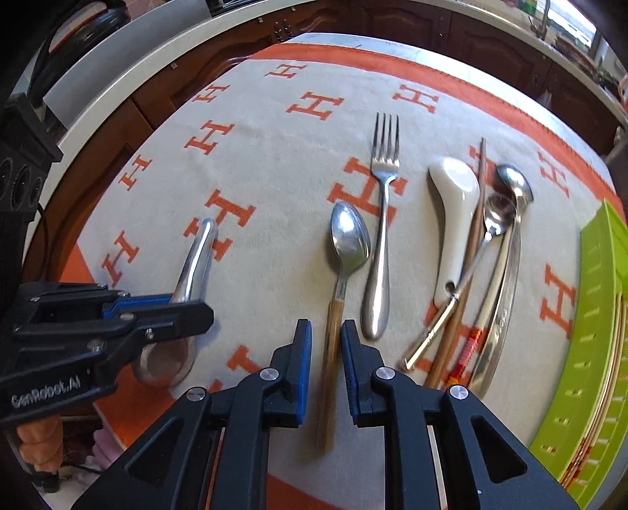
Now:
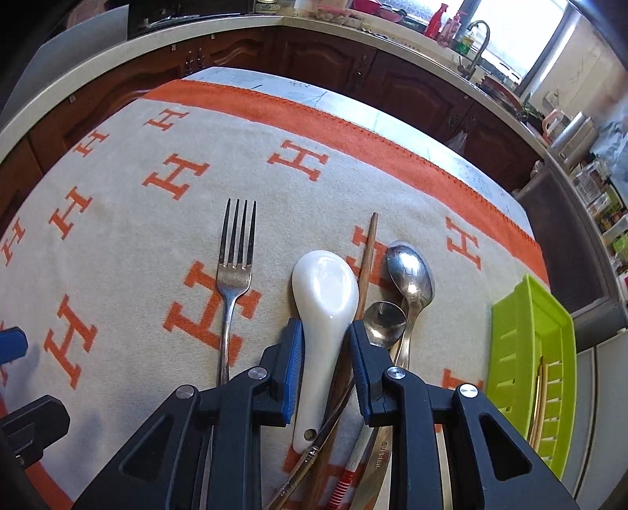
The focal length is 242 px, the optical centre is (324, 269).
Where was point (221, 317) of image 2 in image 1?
[378, 193]
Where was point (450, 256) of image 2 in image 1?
[543, 180]
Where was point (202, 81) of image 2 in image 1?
[305, 43]
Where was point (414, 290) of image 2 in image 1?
[521, 194]
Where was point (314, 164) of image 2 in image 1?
[429, 101]
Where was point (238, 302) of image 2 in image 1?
[391, 184]
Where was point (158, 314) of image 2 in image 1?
[322, 191]
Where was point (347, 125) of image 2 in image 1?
[447, 76]
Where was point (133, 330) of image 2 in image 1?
[296, 203]
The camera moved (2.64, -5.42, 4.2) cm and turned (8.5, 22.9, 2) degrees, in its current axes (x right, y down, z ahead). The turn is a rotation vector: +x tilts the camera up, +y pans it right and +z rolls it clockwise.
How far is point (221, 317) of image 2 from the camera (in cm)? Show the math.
In image 1: (378, 193)
Lens distortion: too large to triangulate
Depth by eye ≈ 12.0 cm
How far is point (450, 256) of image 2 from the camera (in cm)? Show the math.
In image 1: (543, 180)
Lens distortion: too large to triangulate
Depth by eye ≈ 19.1 cm
